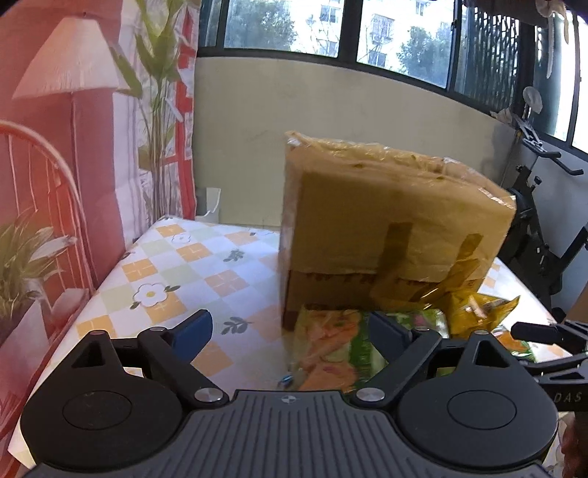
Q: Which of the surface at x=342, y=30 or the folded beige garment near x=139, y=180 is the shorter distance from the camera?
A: I don't see any folded beige garment in this image.
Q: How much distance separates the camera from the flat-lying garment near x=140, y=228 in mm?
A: I don't see any flat-lying garment in this image.
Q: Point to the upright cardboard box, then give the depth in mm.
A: x=393, y=232, 278 millimetres
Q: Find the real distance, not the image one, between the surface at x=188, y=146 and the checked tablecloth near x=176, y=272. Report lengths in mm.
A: 481 millimetres
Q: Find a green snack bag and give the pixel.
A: x=327, y=353
